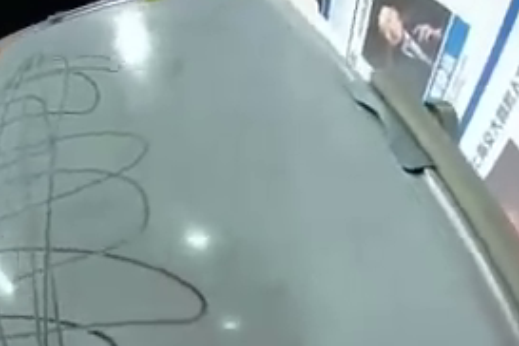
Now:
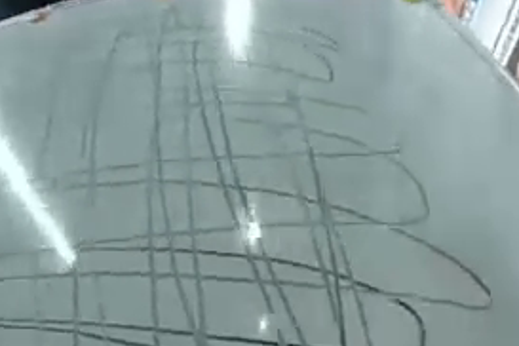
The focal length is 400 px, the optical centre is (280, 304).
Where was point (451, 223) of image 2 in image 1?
[174, 227]
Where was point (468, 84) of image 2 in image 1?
[254, 57]
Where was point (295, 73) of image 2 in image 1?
[66, 111]
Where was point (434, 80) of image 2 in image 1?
[210, 67]
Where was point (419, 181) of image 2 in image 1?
[149, 191]
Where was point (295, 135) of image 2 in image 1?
[44, 182]
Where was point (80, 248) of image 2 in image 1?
out of view
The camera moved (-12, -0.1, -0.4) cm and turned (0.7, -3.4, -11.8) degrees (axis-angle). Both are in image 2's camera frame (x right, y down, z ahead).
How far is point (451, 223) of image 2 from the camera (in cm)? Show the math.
Match in image 1: (174, 227)
Lens distortion: too large to triangulate
Estimated depth ≈ 19.0 cm
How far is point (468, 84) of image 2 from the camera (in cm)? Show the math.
Match in image 1: (254, 57)
Lens distortion: too large to triangulate
Estimated depth ≈ 26.5 cm
